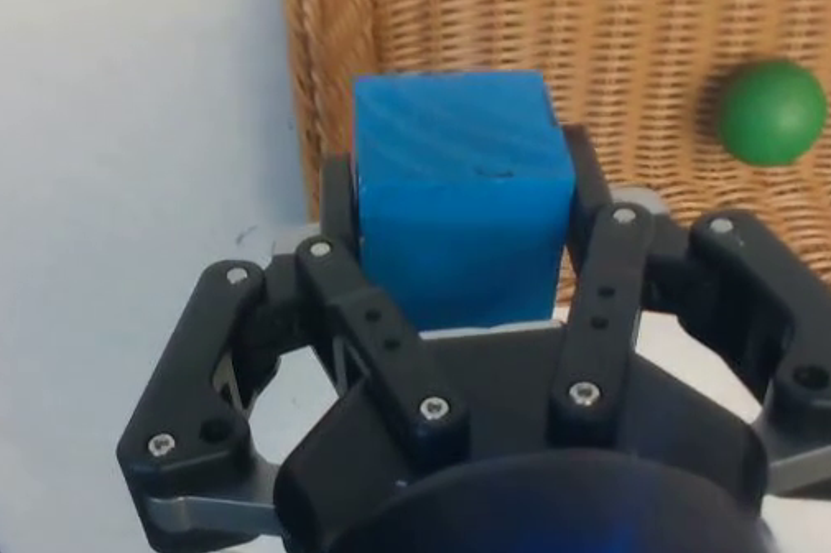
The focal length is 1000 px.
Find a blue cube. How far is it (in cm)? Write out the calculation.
Pixel: (463, 190)
Edges: (358, 204), (572, 197)
Size in pixels = √((572 − 358)² + (204 − 197)²) = 214 px
Actual size ≈ 4.1 cm
Distance = focal length × actual size / size in pixels = 1000 × 4.1 / 214 = 19.2 cm
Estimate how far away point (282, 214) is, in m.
0.517
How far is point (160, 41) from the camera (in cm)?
45.8
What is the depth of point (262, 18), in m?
0.447
